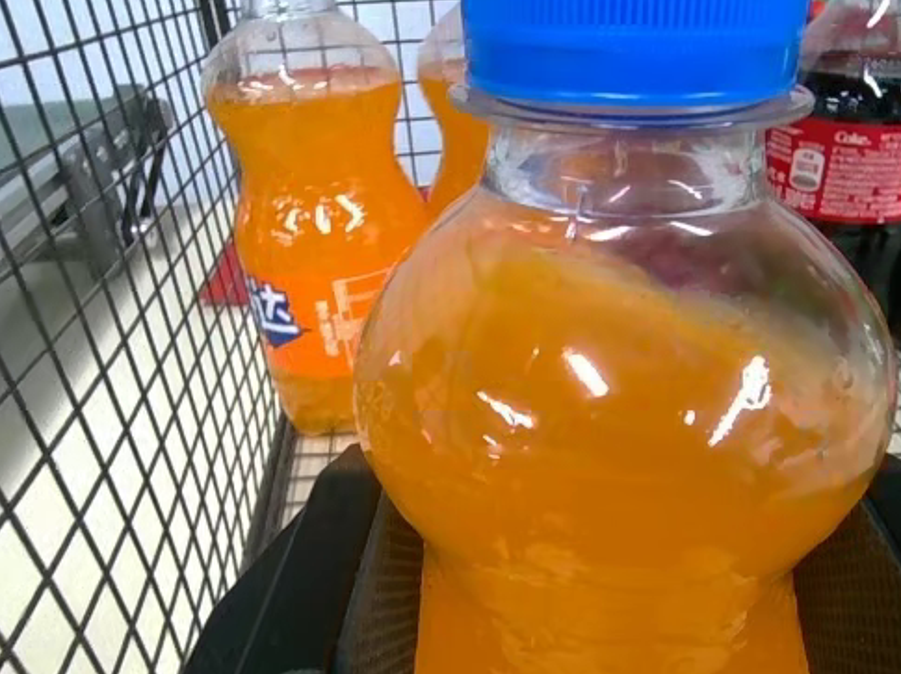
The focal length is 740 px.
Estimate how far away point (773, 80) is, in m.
0.063
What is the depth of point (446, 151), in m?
0.241
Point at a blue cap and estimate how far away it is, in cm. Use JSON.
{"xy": [578, 19], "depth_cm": 5.7}
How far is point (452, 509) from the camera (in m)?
0.069
